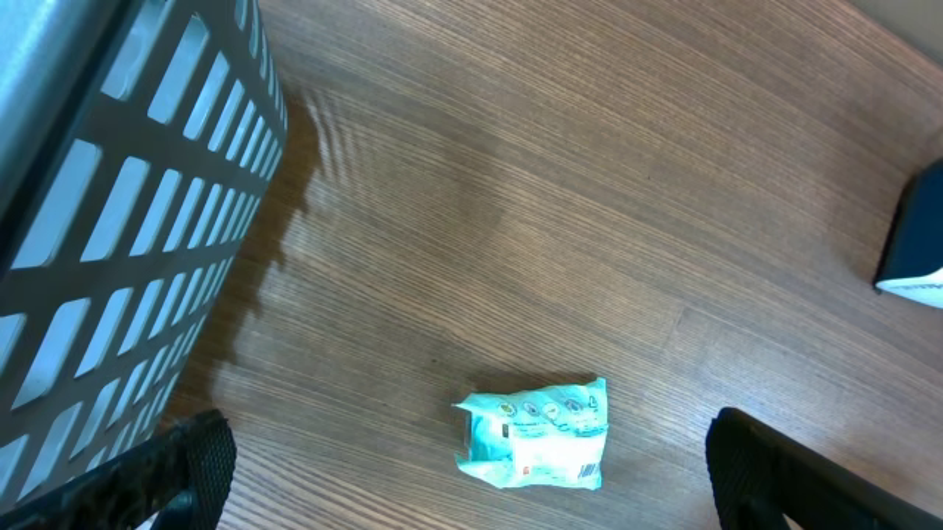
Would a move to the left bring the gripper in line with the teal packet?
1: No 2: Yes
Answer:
1
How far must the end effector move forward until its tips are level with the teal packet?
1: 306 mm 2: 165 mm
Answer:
2
